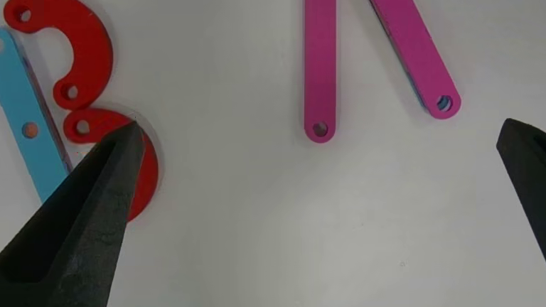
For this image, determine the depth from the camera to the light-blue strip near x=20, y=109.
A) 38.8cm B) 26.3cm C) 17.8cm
B
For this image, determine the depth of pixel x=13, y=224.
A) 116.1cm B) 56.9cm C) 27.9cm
C
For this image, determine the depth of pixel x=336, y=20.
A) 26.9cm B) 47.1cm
A
